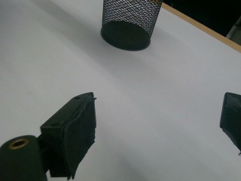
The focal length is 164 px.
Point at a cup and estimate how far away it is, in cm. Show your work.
Pixel: (130, 22)
Edges: (102, 25), (154, 25)
Size in the image = 154 - 102 = 52 px
True size ~ 7.9 cm
Distance = focal length * true size / size in the image = 164 * 7.9 / 52 = 24.9 cm
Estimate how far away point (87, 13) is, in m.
0.299
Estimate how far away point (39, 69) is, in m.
0.184
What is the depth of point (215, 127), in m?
0.189
